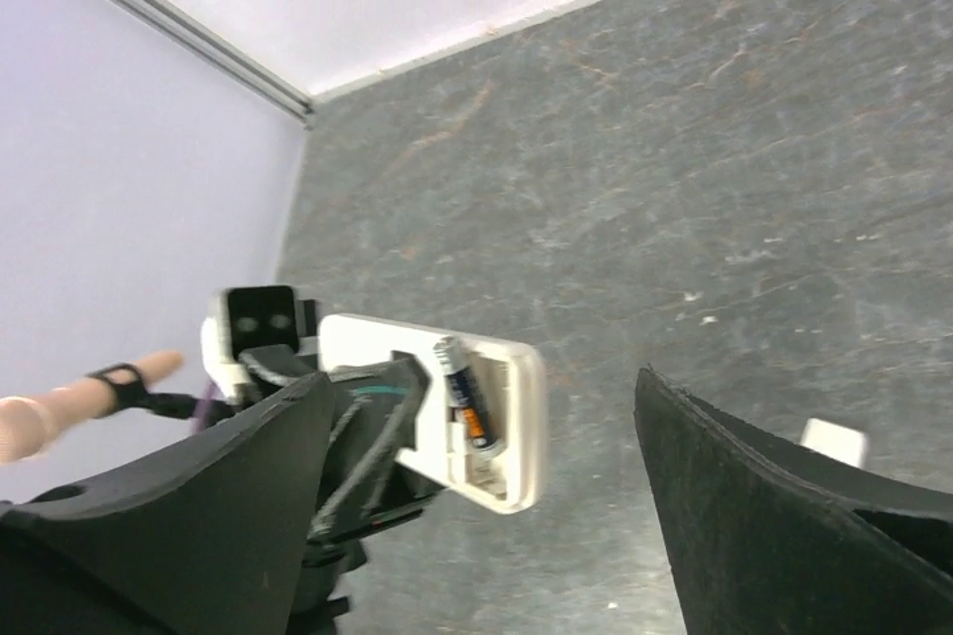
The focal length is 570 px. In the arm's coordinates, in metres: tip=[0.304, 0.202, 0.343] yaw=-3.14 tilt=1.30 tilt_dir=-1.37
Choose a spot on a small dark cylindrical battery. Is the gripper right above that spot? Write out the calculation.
Small dark cylindrical battery: at (463, 389)
Spot straight below the gripper: (544, 405)
Offset right in the picture ≈ -0.025 m
Offset up in the picture ≈ 0.007 m
Picture right, in the arm's axes = (cos(yaw), sin(yaw)) = (cos(-3.14), sin(-3.14)) = (-1.000, -0.002)
Picture up, in the arm's axes = (-sin(yaw), cos(yaw)) = (0.002, -1.000)
Move = offset right · picture right + offset up · picture up = -0.025 · (-1.000, -0.002) + 0.007 · (0.002, -1.000) = (0.025, -0.007) m
Goal = tip + move = (0.304, 0.202) + (0.025, -0.007) = (0.329, 0.195) m
Distance to move = √(0.025² + (-0.007)²) = 0.026 m
Lined up (within 0.02 m)? 0.026 ≥ 0.02, so no
